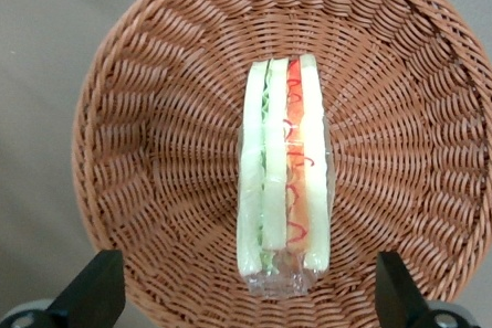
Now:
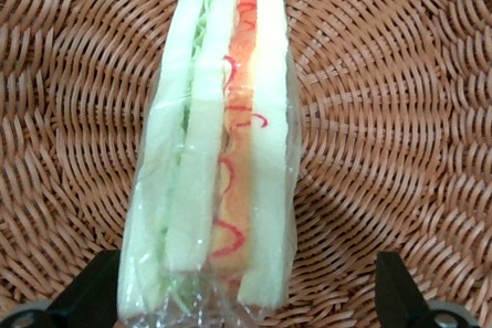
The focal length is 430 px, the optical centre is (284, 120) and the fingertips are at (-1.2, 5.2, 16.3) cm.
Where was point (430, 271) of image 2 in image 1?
[418, 260]
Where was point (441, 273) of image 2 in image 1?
[426, 261]
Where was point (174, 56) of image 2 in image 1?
[250, 119]
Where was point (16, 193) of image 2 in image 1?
[130, 206]
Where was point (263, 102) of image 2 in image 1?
[310, 150]
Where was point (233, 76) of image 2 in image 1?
[291, 133]
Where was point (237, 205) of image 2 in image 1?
[301, 213]
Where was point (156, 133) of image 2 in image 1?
[248, 170]
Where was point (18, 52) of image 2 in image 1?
[133, 109]
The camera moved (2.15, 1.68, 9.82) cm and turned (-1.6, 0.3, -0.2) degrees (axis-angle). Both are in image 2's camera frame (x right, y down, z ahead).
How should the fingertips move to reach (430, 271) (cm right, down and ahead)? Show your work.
In image 1: (418, 260)
Lens distortion: small
Corrected for the turn = (418, 260) rotated by (1.6, -0.3, 0.2) degrees = (414, 247)
Shift in y = 247 - 271 = -24 px
Pixels from centre = 247 - 120 = 127 px
Depth = (focal length · move down - pixels from centre · move ahead) / shift = (430 · 1.68 - 127 · 9.82) / (-24) = (722.4 - 1247.14) / (-24) = -524.74 / (-24) = 21.9 cm
Right of the camera = (x - centre x) · depth / focal length = (430 - 284) · 21.9 / 430 = 7.4 cm
Down from the camera = (y - centre y) · depth / focal length = (271 - 120) · 21.9 / 430 = 7.7 cm
Offset = (right, down, depth) - fingertips = (7.4, 7.7, 21.9) - (-1.2, 5.2, 16.3) = (8.6, 2.5, 5.6) cm
If I closed now, would that point be between the fingertips? no
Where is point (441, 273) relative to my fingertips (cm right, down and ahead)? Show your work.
In image 1: (426, 261)
Lens distortion: small
Corrected for the turn = (426, 261) rotated by (1.6, -0.3, 0.2) degrees = (422, 248)
Shift in y = 248 - 273 = -25 px
Pixels from centre = 248 - 120 = 128 px
Depth = (focal length · move down - pixels from centre · move ahead) / shift = (430 · 1.68 - 128 · 9.82) / (-25) = (722.4 - 1256.96) / (-25) = -534.56 / (-25) = 21.4 cm
Right of the camera = (x - centre x) · depth / focal length = (441 - 284) · 21.4 / 430 = 7.8 cm
Down from the camera = (y - centre y) · depth / focal length = (273 - 120) · 21.4 / 430 = 7.6 cm
Offset = (right, down, depth) - fingertips = (7.8, 7.6, 21.4) - (-1.2, 5.2, 16.3) = (9.0, 2.4, 5.1) cm
If I closed now, would that point be between the fingertips? no
